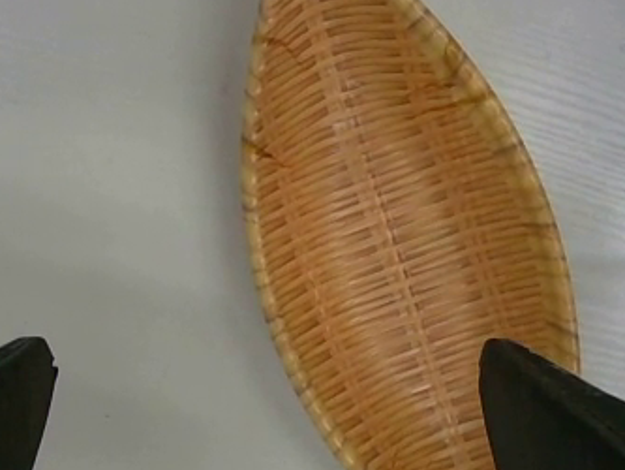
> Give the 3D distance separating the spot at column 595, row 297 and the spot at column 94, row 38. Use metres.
0.221
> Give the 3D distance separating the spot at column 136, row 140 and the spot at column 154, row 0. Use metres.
0.053
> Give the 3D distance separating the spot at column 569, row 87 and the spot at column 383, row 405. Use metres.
0.141
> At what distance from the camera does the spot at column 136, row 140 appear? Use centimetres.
28.8
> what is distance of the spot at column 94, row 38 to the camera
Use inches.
11.3
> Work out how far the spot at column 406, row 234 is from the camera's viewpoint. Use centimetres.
28.0
